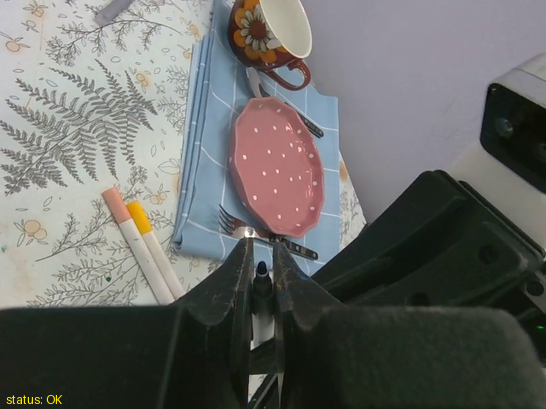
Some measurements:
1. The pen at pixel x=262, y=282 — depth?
About 12.6 cm
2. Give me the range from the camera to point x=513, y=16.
About 47.9 cm
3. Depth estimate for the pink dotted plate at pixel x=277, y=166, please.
About 46.6 cm
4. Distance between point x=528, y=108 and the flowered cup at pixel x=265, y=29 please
About 32.6 cm
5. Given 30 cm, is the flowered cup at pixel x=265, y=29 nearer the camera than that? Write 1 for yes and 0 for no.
0
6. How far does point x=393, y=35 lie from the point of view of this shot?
About 56.3 cm
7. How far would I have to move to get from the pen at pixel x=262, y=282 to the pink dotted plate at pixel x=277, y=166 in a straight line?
About 35.1 cm
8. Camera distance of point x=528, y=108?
About 12.7 cm
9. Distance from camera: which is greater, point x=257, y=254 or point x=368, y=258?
Point x=257, y=254
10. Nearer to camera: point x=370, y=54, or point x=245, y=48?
Point x=245, y=48
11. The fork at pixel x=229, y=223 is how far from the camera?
About 38.5 cm
